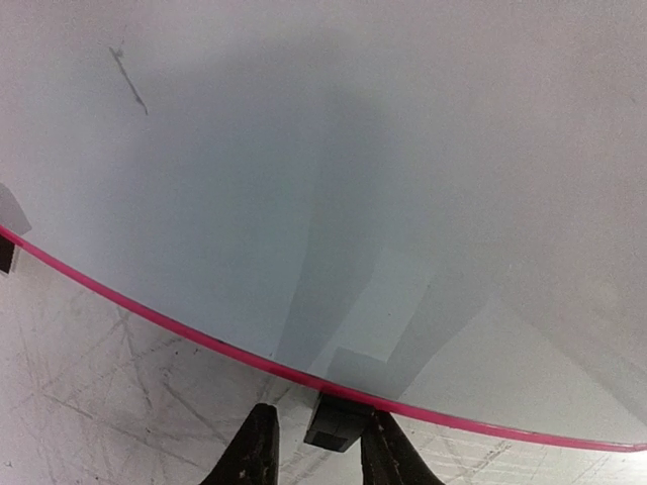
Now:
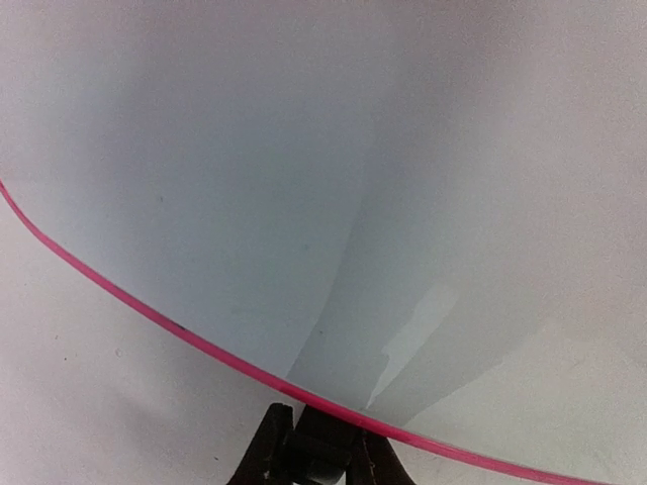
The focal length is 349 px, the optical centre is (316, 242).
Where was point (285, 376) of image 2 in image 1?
moved
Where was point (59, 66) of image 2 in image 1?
out of view
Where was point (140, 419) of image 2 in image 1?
out of view
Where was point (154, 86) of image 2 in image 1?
out of view
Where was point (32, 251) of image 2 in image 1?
out of view
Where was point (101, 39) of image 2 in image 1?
out of view
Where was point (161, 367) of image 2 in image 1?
out of view
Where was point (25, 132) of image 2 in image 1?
out of view
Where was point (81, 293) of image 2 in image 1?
out of view
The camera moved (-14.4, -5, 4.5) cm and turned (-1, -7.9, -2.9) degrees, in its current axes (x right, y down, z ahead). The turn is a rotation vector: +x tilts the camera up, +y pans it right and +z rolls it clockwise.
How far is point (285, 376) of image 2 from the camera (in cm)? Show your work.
Match in image 1: it moved, so can't triangulate
Depth by eye ≈ 10.4 cm
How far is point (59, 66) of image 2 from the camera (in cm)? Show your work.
Match in image 1: out of view, so can't triangulate
Depth by eye ≈ 15.4 cm
